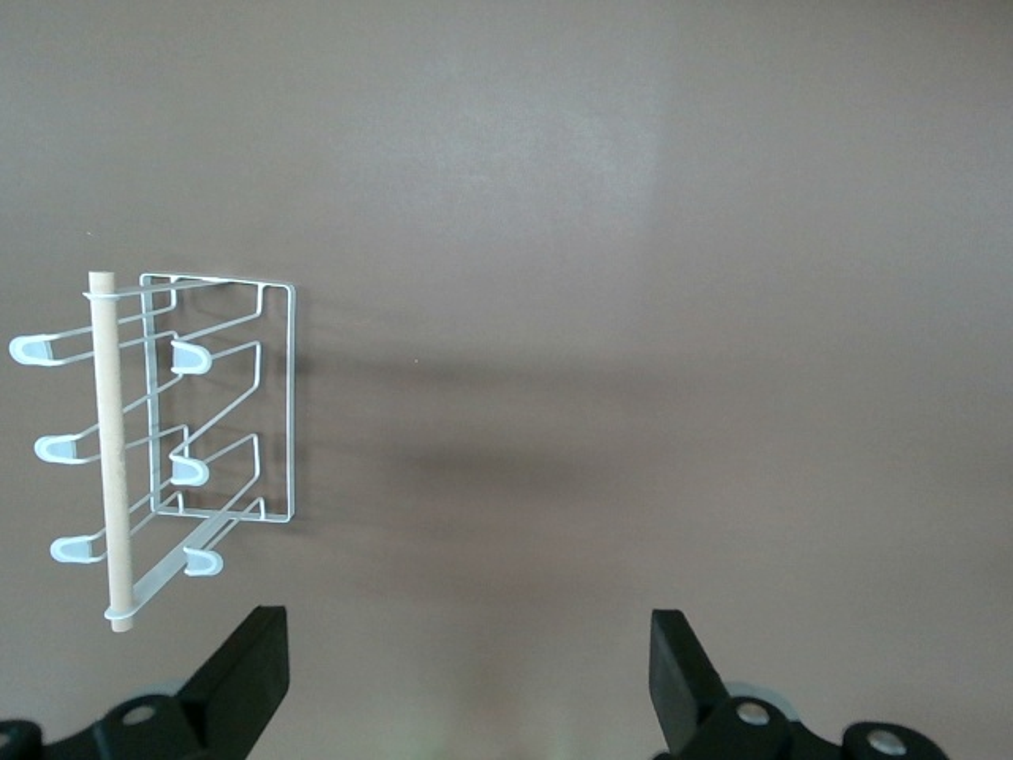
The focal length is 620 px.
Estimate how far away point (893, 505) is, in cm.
59.9
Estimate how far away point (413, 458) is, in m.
0.58
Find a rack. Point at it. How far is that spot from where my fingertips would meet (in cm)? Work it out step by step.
Where the fingertips would meet: at (473, 618), depth ≈ 16.4 cm
Rack: at (184, 467), depth ≈ 41.8 cm
Forward = object depth - fingertip depth = 41.8 - 16.4 = 25.4 cm
Right of the fingertips ≈ -21.4 cm
Down from the fingertips ≈ -0.7 cm
Total distance = √(forward² + right² + down²) = √(25.4² + (-21.4)² + (-0.7)²) = 33.2 cm
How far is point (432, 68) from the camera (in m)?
0.50
